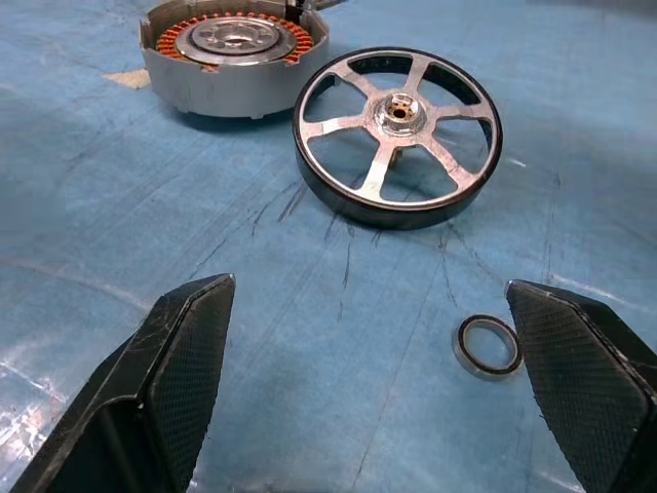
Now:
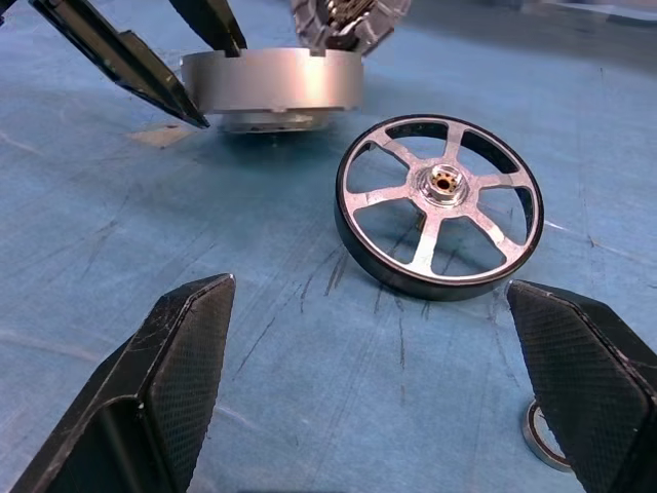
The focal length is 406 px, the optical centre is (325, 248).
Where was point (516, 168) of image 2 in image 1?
[479, 100]
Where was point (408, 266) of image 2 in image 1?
[358, 191]
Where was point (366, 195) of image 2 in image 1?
[322, 124]
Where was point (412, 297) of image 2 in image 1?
[365, 225]
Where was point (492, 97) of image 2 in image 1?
[481, 44]
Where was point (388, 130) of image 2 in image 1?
[351, 63]
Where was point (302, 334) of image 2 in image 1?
[250, 254]
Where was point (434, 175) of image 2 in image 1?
[391, 104]
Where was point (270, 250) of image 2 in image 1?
[230, 180]
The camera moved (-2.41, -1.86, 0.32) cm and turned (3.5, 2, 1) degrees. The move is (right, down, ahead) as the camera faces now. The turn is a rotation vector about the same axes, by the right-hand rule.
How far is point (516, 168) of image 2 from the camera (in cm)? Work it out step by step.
Match in image 1: (479, 100)
Lens distortion: small
Without the rotation = (479, 100) rotated by (-3.5, -2, -1) degrees = (458, 127)
Parallax in x = 458 - 516 = -58 px
Pixels from centre = 458 - 325 = 133 px
Depth = (focal length · move right - pixels from centre · move ahead) / parallax = (406 · (-2.41) - 133 · 0.32) / (-58) = (-978.46 - 42.56) / (-58) = -1021.02 / (-58) = 17.6 cm
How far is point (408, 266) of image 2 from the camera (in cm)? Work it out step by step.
Match in image 1: (358, 191)
Lens distortion: small
Without the rotation = (358, 191) rotated by (-3.5, -2, -1) degrees = (343, 216)
Parallax in x = 343 - 408 = -65 px
Pixels from centre = 343 - 325 = 18 px
Depth = (focal length · move right - pixels from centre · move ahead) / parallax = (406 · (-2.41) - 18 · 0.32) / (-65) = (-978.46 - 5.76) / (-65) = -984.22 / (-65) = 15.1 cm
